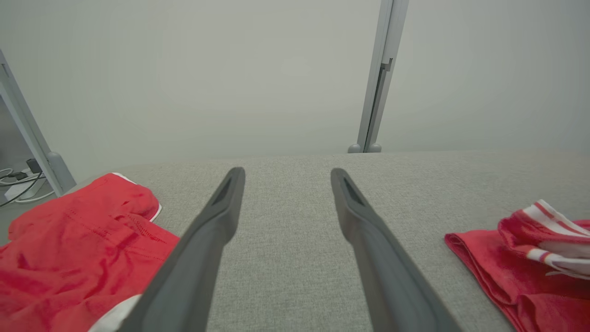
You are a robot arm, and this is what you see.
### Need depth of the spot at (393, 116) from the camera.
696 millimeters

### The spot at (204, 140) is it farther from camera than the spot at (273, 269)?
Yes

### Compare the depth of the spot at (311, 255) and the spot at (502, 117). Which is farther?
The spot at (502, 117)

